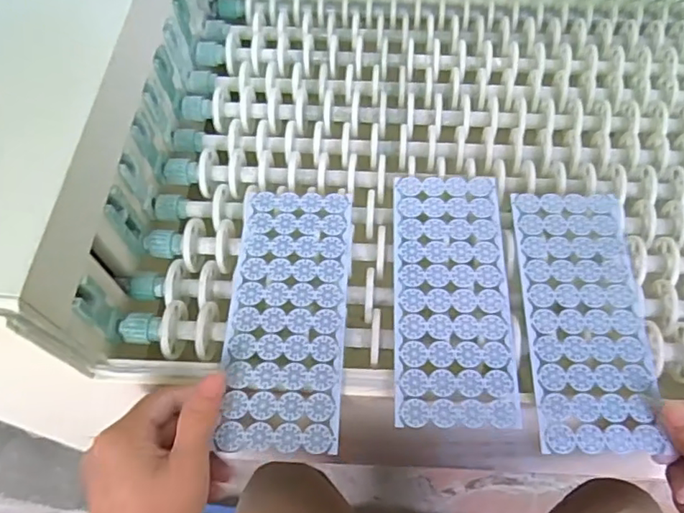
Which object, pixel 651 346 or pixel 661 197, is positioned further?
pixel 661 197

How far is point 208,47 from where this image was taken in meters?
0.54

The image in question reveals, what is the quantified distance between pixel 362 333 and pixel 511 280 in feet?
0.37

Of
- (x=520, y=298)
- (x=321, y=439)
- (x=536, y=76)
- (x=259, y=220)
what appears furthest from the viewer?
(x=536, y=76)

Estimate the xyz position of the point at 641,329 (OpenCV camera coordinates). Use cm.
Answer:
(20.0, 4.9, 36.6)

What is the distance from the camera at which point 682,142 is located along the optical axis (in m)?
0.46

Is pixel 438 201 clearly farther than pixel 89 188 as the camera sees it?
Yes

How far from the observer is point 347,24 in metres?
0.56

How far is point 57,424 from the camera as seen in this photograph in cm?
50.0

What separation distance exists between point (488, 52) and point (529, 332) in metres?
0.28

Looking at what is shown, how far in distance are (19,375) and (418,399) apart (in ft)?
1.07

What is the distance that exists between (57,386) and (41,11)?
1.008 feet

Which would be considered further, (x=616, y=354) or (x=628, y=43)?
(x=628, y=43)

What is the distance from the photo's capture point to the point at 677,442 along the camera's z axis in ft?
1.06

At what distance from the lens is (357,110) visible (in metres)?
0.49

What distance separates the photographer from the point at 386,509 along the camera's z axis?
115.5 cm

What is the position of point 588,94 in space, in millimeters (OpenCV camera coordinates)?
(223, -147, 498)

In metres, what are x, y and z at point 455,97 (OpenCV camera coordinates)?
(0.101, -0.142, 0.497)

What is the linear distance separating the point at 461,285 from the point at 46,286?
0.844 ft

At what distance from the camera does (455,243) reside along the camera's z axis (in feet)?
1.33

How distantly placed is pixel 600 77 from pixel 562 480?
36.66 inches

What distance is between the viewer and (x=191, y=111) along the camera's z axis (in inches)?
19.97

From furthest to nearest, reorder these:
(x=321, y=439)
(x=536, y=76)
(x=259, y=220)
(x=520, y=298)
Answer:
(x=536, y=76), (x=259, y=220), (x=520, y=298), (x=321, y=439)
